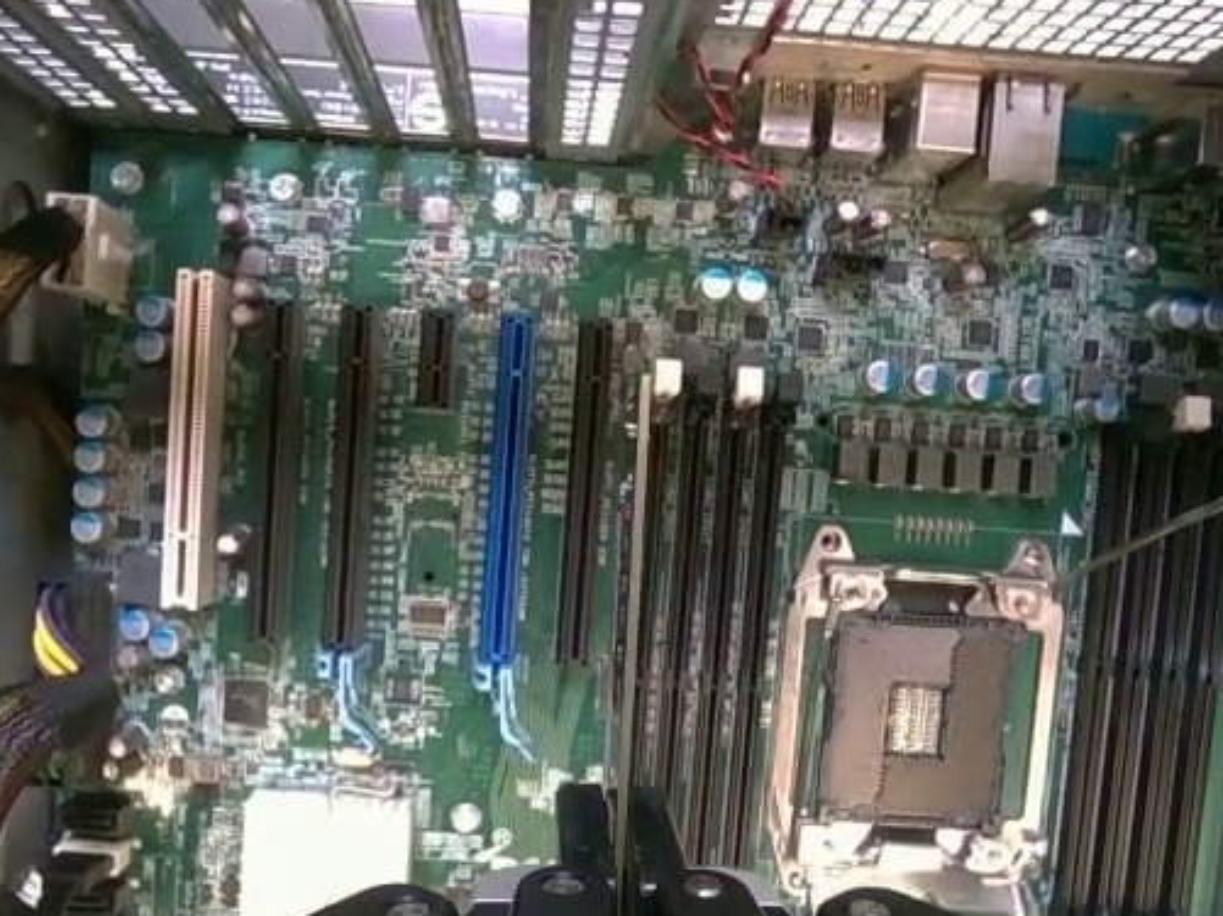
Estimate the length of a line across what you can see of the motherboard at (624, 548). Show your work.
True size ~ 27.9 cm
Opposite edges: (82, 562), (1126, 536)
Apparent size = sqrt((1126 - 82)**2 + (562 - 536)**2) = 1044 px
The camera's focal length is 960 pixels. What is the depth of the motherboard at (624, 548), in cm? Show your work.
Distance from the camera = focal length * true size / apparent size = 960 * 27.9 / 1044 = 25.7 cm
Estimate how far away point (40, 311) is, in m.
0.239
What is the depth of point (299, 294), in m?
0.253
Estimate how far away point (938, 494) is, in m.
0.258
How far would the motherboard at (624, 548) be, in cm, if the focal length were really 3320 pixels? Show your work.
Distance from the camera = focal length * true size / apparent size = 3320 * 27.9 / 1044 = 88.7 cm
